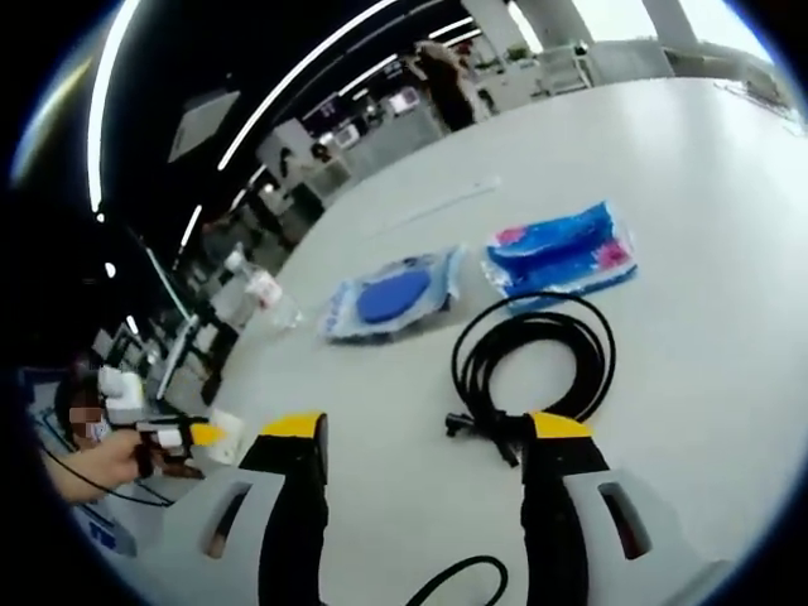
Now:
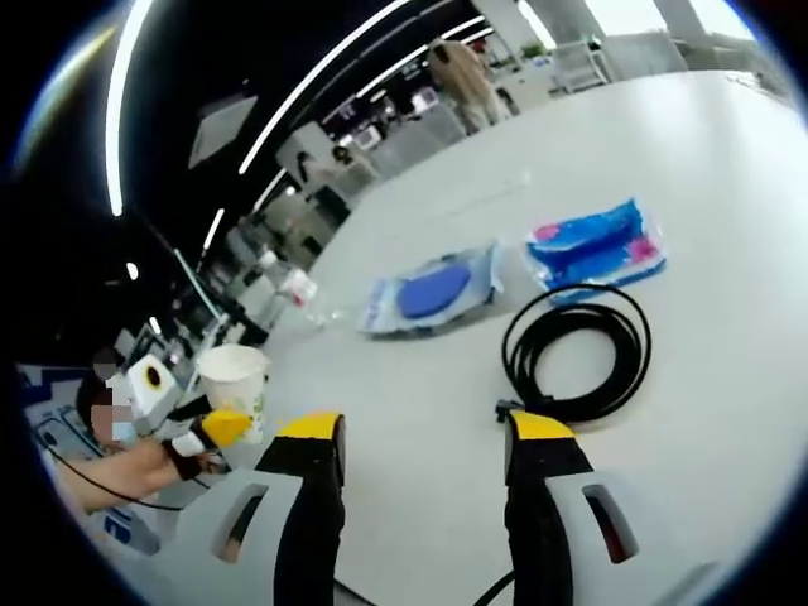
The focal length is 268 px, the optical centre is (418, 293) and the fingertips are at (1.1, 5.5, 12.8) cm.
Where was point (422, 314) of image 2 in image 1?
[379, 320]
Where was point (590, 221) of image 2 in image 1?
[557, 225]
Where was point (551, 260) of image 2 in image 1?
[512, 265]
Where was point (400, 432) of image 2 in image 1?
[354, 441]
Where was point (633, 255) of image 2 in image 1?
[601, 261]
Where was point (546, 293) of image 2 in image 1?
[503, 300]
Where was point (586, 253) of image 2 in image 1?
[550, 258]
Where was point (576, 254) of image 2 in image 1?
[539, 259]
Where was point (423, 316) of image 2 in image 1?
[380, 321]
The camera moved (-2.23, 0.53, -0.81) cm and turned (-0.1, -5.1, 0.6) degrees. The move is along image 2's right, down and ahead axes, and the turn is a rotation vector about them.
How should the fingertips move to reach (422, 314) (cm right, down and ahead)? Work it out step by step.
Match in image 1: (379, 320)
Lens distortion: small
Corrected for the turn = (379, 320) rotated by (0.1, 5.1, -0.6) degrees = (403, 320)
Disparity in x = 403 - 422 = -19 px
Pixels from centre = 403 - 418 = -15 px
Depth = (focal length × move right - pixels from centre × move ahead) / disparity = (268 × (-2.23) - (-15) × (-0.81)) / (-19) = (-597.64 - 12.15) / (-19) = -609.79 / (-19) = 32.1 cm
Right of the camera = (x - centre x) × depth / focal length = (422 - 418) × 32.1 / 268 = 0.5 cm
Down from the camera = (y - centre y) × depth / focal length = (314 - 293) × 32.1 / 268 = 2.5 cm
From the fingertips = (right, down, depth) - fingertips = (0.5, 2.5, 32.1) - (1.1, 5.5, 12.8) = (-0.6, -3.0, 19.3) cm
Between the fingers? no
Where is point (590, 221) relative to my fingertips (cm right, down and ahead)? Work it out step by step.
Match in image 1: (557, 225)
Lens distortion: too large to triangulate
Depth ≈ 24.9 cm
Right of the camera ≈ 19.2 cm
Down from the camera ≈ -8.1 cm
From the fingertips = (right, down, depth) - fingertips = (19.2, -8.1, 24.9) - (1.1, 5.5, 12.8) = (18.1, -13.6, 12.1) cm
Between the fingers? no
